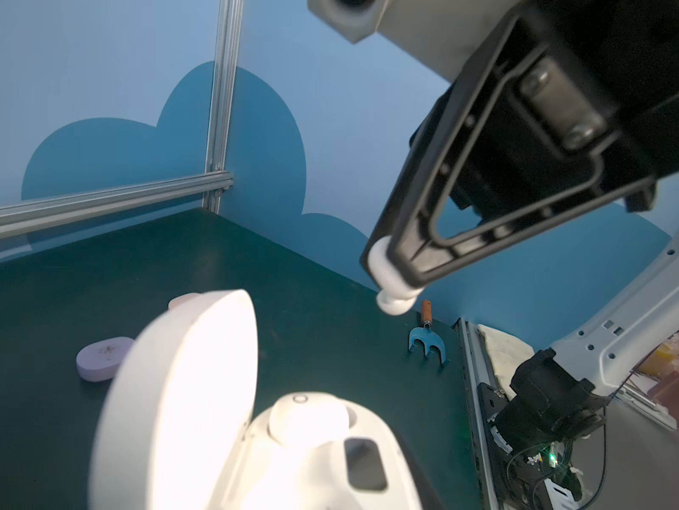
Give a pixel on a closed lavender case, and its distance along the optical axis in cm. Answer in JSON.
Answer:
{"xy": [103, 364], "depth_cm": 27.6}

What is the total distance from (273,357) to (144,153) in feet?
1.512

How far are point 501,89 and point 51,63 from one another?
0.556 meters

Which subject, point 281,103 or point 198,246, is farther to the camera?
point 281,103

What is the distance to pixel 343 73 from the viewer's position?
0.618 meters

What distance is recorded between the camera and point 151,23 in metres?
0.490

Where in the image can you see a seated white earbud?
[309,420]

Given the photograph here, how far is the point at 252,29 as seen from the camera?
631 mm

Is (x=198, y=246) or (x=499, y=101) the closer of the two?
(x=499, y=101)

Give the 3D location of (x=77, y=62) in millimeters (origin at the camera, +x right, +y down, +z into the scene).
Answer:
(-379, -258, 404)

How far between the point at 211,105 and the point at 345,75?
0.316 m

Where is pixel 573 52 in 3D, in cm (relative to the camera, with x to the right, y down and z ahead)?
(6.5, -5.3, 9.4)

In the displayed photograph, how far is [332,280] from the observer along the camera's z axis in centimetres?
66.2

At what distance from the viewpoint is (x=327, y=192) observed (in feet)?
2.313

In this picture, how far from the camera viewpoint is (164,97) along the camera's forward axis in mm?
554

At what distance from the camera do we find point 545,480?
0.378 metres

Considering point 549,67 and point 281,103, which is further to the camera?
point 281,103

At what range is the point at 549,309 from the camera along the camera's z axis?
66.8 centimetres

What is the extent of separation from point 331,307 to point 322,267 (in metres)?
0.151

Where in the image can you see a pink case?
(181, 302)
